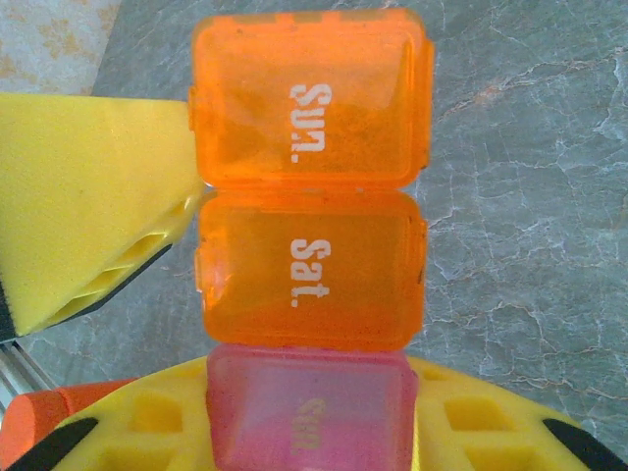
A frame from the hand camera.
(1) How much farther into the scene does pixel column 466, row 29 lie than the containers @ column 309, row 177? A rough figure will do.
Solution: 18 cm
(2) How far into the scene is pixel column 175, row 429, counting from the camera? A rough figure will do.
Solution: 7 cm
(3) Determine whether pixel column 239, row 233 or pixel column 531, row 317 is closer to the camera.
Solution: pixel column 239, row 233
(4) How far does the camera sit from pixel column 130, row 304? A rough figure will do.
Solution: 39 cm
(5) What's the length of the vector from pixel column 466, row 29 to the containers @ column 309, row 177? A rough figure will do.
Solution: 24 cm
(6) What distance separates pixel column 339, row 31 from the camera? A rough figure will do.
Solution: 6 cm
